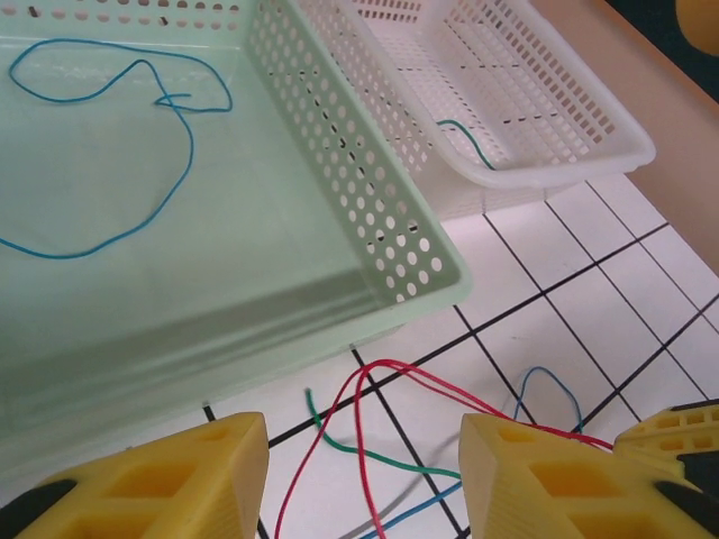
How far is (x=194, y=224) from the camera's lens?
0.301m

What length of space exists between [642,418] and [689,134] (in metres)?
0.409

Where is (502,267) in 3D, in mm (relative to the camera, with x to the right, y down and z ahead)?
(130, -4, 398)

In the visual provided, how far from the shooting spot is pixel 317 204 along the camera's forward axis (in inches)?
13.81

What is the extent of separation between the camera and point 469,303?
359 mm

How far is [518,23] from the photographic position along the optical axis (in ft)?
1.579

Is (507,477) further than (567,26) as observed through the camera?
No

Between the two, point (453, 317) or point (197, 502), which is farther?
point (453, 317)

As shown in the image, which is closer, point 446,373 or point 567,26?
point 446,373

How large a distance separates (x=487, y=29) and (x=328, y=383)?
449 millimetres

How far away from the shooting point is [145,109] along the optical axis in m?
0.337

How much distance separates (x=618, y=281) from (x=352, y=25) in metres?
0.357

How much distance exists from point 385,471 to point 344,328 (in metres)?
0.111

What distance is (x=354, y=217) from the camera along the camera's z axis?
33.0cm

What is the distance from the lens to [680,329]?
45.0 centimetres

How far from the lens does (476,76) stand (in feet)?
1.711

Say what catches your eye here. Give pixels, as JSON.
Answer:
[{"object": "single blue cable", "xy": [191, 147]}, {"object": "dark green cable", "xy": [474, 144]}]

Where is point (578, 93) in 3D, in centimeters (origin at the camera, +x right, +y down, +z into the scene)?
(22.5, -18.2, 45.0)
